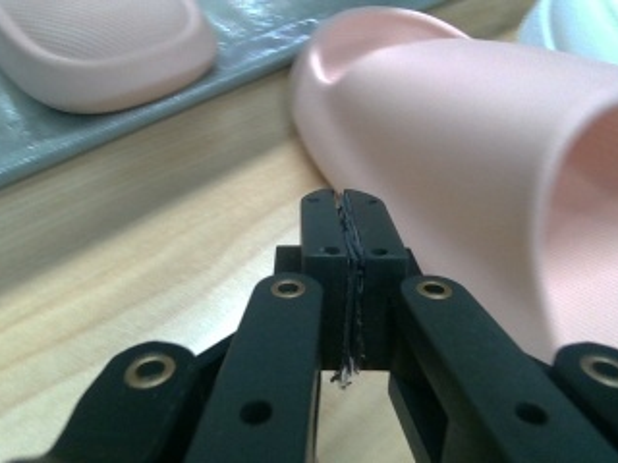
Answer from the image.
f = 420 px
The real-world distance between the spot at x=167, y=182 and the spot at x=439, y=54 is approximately 5 inches.
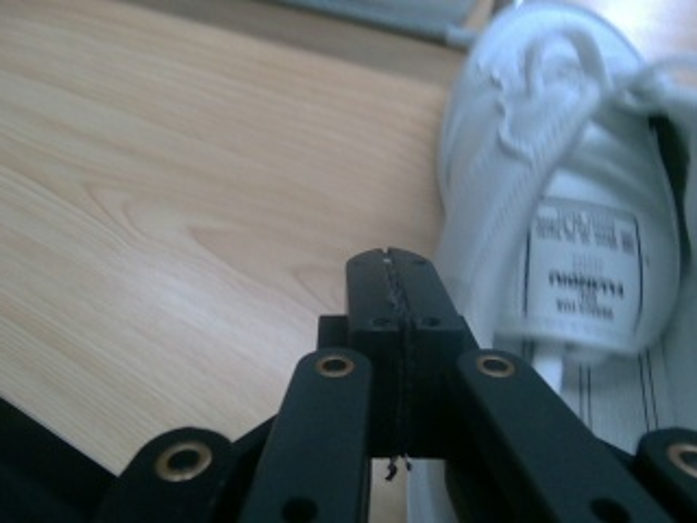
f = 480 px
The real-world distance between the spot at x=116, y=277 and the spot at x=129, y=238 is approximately 1 inch.
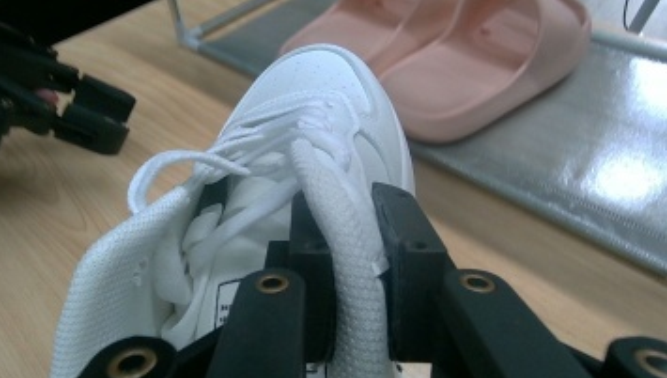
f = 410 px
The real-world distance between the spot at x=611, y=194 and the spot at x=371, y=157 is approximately 9 inches.
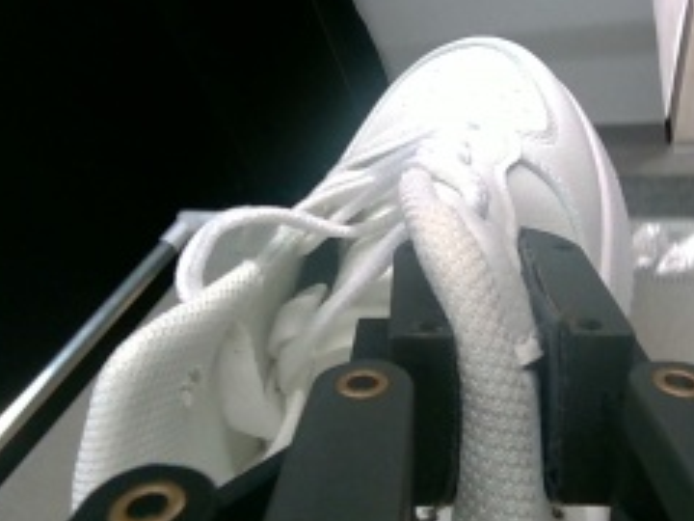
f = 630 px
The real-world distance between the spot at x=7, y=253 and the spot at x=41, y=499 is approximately 37 inches.
